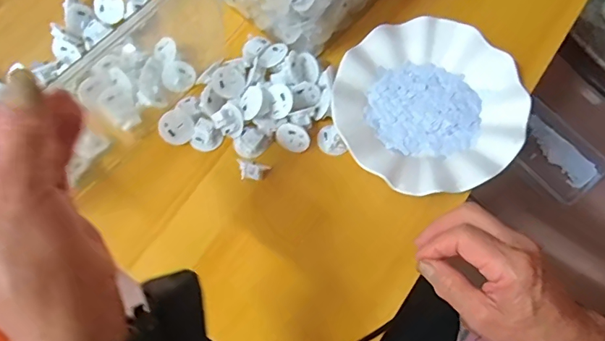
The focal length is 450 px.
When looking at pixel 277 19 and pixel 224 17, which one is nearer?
pixel 277 19

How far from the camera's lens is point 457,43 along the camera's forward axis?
46.7 cm

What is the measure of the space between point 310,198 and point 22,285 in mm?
274

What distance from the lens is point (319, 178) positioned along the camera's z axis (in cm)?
43.8

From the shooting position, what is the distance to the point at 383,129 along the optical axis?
0.441 m

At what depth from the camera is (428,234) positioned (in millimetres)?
345

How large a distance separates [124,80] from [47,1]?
0.596 ft

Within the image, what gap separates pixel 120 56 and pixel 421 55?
0.309m

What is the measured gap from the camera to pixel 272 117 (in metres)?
0.443

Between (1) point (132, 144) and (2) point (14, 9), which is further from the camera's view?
(2) point (14, 9)

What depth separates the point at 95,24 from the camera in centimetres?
49.3

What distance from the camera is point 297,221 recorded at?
1.404ft

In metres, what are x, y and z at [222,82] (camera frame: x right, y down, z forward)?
(-0.079, -0.086, 0.453)

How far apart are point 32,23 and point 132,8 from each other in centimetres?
13.1

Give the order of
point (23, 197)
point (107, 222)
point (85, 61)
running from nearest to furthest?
point (23, 197), point (107, 222), point (85, 61)

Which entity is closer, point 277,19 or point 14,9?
point 277,19

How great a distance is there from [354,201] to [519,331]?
185 millimetres

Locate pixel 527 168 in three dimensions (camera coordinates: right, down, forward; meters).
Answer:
(0.465, -0.003, 0.918)

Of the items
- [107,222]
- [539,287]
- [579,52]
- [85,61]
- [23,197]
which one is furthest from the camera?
[579,52]

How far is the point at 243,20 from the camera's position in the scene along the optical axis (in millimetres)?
505

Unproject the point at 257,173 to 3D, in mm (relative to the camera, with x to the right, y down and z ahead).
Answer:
(-41, 3, 420)

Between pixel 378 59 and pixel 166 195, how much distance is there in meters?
0.252

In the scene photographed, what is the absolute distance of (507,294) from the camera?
0.292 m
